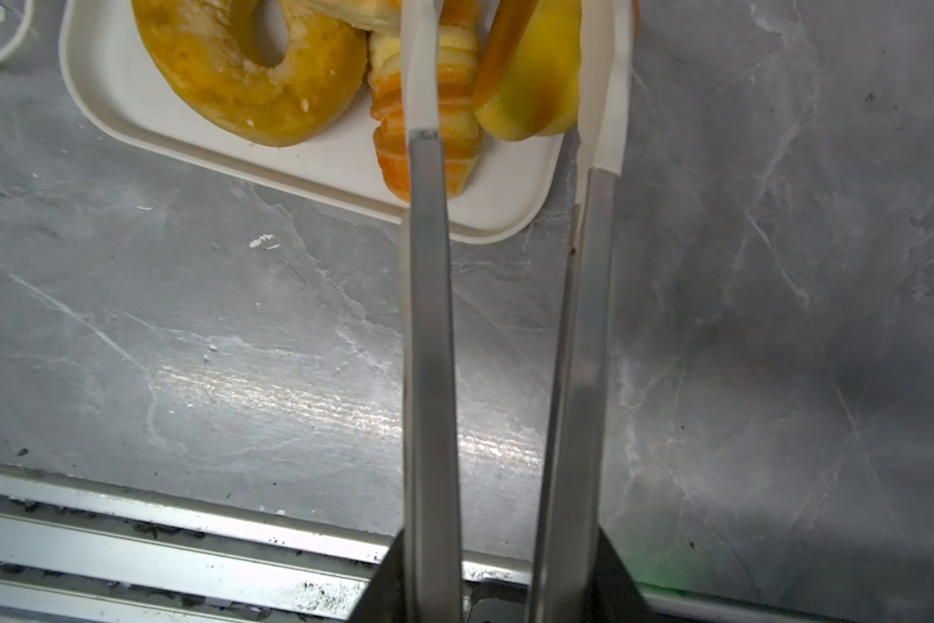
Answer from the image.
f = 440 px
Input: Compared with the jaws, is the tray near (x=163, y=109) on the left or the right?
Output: left
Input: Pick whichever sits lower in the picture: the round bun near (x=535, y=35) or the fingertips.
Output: the fingertips
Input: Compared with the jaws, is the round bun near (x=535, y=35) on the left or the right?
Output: right
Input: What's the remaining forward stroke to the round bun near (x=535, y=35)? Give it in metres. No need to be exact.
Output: around 0.12 m
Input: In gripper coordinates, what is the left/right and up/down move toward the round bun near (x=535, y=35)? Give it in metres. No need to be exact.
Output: 0.02 m to the right, 0.09 m up
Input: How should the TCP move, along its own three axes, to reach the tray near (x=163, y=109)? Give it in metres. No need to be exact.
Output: 0.15 m to the left, 0.07 m up, 0.16 m forward
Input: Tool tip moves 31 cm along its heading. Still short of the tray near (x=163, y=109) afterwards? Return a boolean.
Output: false
